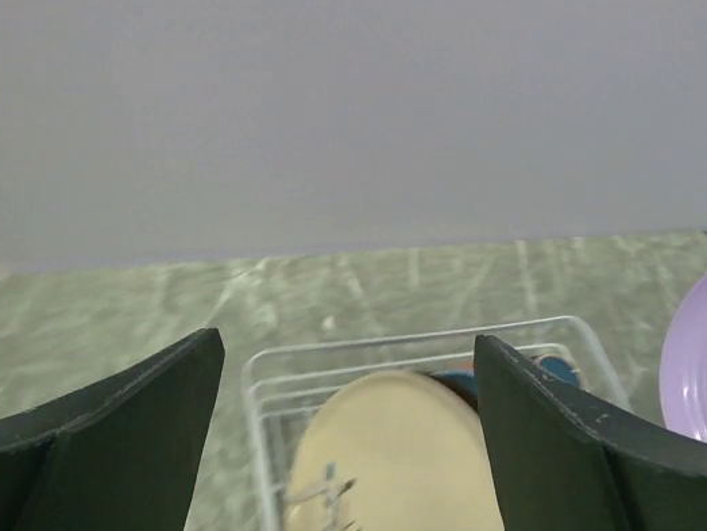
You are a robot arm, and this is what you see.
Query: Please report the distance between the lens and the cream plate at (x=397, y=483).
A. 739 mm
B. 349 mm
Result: B
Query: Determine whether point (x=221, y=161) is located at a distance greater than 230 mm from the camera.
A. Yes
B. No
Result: A
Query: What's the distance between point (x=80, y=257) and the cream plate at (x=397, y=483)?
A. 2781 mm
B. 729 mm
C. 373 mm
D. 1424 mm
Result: C
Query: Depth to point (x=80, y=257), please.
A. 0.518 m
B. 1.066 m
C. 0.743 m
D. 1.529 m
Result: A
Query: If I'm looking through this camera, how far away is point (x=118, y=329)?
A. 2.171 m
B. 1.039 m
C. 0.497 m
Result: C
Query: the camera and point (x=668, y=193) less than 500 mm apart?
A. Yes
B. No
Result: B
